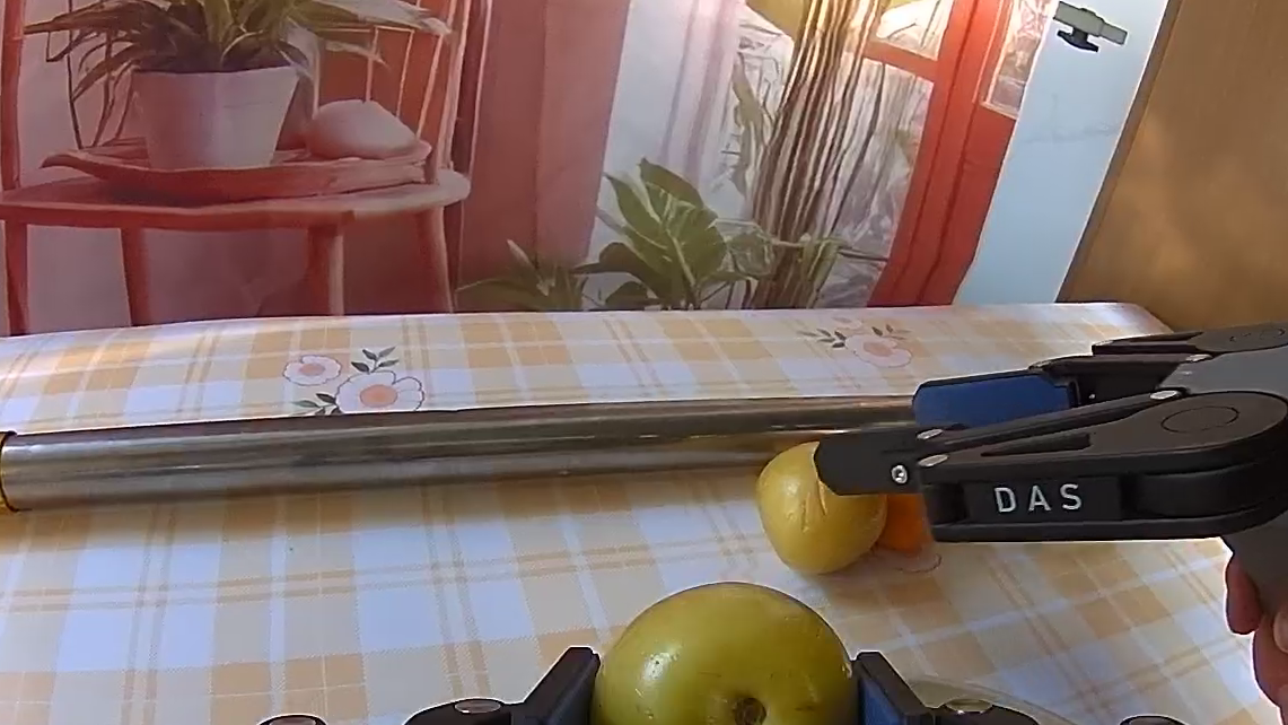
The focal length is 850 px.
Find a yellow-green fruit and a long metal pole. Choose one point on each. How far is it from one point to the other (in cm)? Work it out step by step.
Yellow-green fruit: pixel (725, 705), depth ≈ 12.4 cm
Long metal pole: pixel (242, 455), depth ≈ 26.5 cm
Offset in the image plane ≈ 17.5 cm
Depth offset = 26.5 − 12.4 = 14.1 cm
Distance = √(offset in the image plane² + depth offset²) = √(17.5² + 14.1²) = 22.5 cm
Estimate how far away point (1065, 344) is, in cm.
53.5
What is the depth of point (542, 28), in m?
0.59
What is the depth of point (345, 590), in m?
0.26
